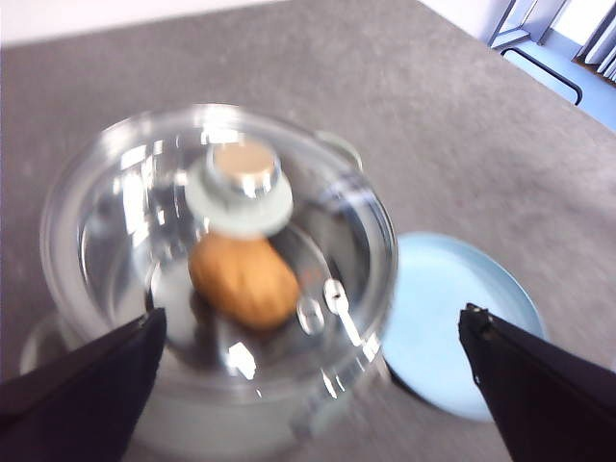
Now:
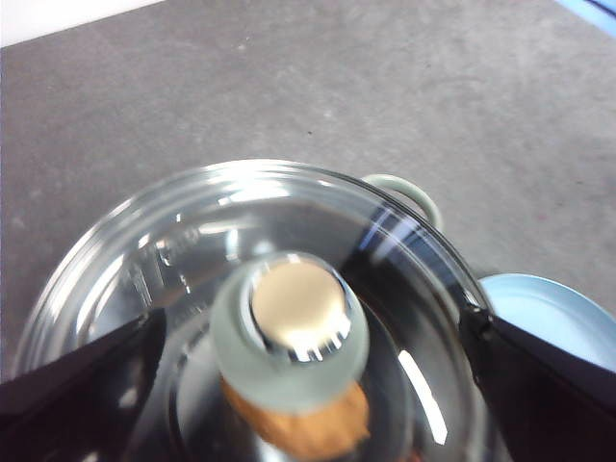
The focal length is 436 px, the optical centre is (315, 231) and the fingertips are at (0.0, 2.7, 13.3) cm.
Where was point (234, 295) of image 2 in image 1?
[203, 164]
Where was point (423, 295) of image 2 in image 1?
[340, 210]
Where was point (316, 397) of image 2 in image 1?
[249, 224]
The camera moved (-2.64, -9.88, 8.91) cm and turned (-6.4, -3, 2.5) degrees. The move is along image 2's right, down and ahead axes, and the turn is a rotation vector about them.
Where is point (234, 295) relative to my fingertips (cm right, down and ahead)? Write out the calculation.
In image 1: (203, 164)
Lens distortion: small
With the camera's turn undone = (203, 164) rotated by (6.4, 3, -2.5) degrees = (221, 119)
Disparity in y = 119 - 295 = -176 px
Pixels from centre = 119 - 231 = -112 px
Depth = (focal length × move down - pixels from centre × move ahead) / disparity = (436 × (-9.88) - (-112) × 8.91) / (-176) = (-4307.68 - (-997.92)) / (-176) = -3309.76 / (-176) = 18.8 cm
Right of the camera = (x - centre x) × depth / focal length = (234 - 315) × 18.8 / 436 = -3.5 cm
Down from the camera = (y - centre y) × depth / focal length = (295 - 231) × 18.8 / 436 = 2.8 cm
From the fingertips = (right, down, depth) - fingertips = (-3.5, 2.8, 18.8) - (0.0, 2.7, 13.3) = (-3.5, 0.1, 5.5) cm
Is that point where the fingertips would close? no
